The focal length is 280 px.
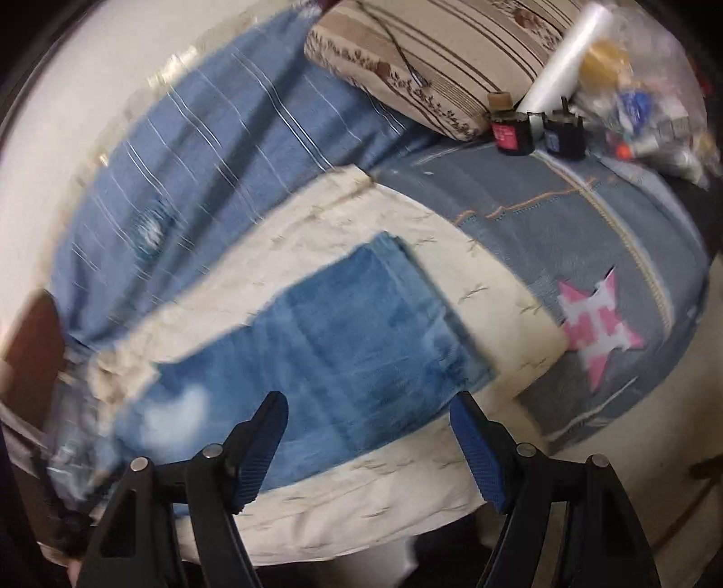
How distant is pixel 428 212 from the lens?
0.29m

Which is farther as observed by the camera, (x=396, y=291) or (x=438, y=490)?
(x=396, y=291)

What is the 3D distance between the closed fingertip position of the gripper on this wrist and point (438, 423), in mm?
80

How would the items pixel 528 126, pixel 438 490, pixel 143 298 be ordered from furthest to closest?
1. pixel 143 298
2. pixel 528 126
3. pixel 438 490

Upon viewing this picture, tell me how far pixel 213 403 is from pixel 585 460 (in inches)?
14.13

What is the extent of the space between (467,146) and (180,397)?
0.56m

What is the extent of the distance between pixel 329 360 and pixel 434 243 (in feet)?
0.48

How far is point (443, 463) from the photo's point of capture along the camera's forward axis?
16.8 cm

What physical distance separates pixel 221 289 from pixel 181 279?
0.596ft

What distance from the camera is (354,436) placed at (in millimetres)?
192

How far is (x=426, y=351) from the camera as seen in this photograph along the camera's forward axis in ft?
0.66

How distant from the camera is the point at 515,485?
0.195 ft

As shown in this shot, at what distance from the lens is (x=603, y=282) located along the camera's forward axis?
17.1 cm

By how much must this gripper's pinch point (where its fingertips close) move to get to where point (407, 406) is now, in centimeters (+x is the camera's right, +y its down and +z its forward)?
(2.9, 2.6, 5.9)

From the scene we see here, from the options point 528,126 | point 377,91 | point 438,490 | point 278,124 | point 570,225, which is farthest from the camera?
point 278,124

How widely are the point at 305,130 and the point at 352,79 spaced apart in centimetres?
14.3

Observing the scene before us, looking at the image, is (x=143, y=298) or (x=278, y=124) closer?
(x=278, y=124)

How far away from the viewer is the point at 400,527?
16.2 cm

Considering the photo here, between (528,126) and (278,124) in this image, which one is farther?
(278,124)

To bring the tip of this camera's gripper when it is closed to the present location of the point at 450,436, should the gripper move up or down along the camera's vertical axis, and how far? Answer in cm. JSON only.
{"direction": "down", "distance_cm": 4.5}

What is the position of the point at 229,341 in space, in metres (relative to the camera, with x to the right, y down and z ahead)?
(-0.151, 0.026, 0.286)

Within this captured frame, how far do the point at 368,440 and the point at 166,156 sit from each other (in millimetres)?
637

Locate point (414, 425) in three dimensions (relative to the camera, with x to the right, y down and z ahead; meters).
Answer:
(0.034, 0.075, 0.183)

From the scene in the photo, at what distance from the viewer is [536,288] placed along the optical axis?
193 millimetres

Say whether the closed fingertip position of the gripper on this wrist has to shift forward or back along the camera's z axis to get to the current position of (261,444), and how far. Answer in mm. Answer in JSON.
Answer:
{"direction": "back", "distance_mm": 45}

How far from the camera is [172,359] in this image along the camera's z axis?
39.7 centimetres

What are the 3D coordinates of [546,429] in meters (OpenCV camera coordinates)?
(0.129, 0.079, 0.156)
